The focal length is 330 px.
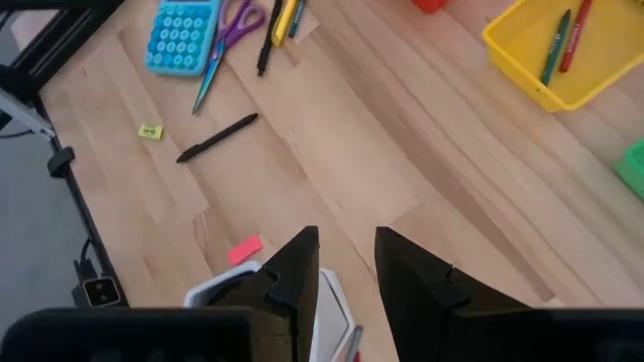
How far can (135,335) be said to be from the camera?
3.5cm

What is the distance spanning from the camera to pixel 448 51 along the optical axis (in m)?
0.383

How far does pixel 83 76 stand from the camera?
0.578m

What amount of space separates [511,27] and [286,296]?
1.286ft

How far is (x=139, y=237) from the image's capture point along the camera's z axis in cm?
48.6

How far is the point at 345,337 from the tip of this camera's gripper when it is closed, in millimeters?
286

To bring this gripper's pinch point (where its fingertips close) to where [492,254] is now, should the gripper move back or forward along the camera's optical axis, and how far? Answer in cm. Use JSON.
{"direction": "forward", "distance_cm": 23.0}

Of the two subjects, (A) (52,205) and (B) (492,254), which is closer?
(B) (492,254)

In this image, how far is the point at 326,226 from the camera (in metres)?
0.399

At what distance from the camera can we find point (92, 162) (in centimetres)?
54.0

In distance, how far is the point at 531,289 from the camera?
32.4 centimetres

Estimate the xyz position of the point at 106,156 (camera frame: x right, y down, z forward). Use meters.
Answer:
(-0.351, -0.044, 0.532)

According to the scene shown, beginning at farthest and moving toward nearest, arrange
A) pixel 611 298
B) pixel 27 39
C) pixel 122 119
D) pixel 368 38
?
pixel 27 39 → pixel 122 119 → pixel 368 38 → pixel 611 298

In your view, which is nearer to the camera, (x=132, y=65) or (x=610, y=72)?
(x=610, y=72)

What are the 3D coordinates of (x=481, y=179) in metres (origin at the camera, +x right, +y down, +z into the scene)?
(0.176, -0.004, 0.353)

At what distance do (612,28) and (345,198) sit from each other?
1.074 ft

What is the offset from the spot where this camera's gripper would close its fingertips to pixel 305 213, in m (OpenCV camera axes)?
(-0.028, 0.020, 0.301)

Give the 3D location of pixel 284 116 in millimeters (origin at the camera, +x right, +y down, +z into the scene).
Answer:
(-48, -90, 440)

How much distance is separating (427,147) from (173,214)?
0.361m

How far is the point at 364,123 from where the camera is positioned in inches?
15.88

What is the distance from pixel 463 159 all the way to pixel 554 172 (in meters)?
0.089

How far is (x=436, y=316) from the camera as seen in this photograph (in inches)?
2.53

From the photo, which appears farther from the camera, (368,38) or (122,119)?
(122,119)

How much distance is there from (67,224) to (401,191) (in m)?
0.530

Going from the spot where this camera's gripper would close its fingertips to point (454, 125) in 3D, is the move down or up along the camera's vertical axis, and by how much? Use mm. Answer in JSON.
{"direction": "up", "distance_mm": 85}

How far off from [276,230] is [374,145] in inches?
6.47

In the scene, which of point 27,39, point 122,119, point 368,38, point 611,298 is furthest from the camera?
point 27,39
